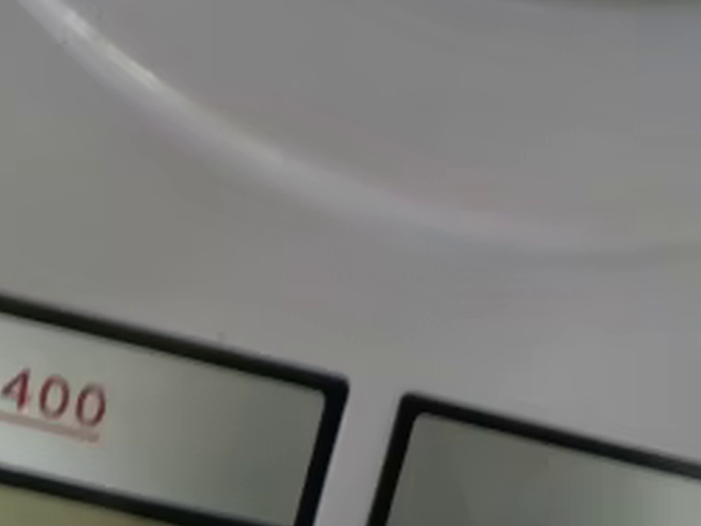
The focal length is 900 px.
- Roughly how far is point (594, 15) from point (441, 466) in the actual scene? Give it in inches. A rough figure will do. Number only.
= 2
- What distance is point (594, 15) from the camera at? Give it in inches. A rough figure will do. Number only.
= 4
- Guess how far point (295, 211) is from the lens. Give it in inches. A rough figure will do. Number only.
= 4
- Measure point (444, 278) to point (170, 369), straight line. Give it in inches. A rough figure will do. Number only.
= 1
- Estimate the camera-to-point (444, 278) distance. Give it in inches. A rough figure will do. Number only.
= 4
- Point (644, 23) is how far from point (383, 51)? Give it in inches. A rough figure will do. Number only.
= 1
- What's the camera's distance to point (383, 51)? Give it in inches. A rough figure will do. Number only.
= 4
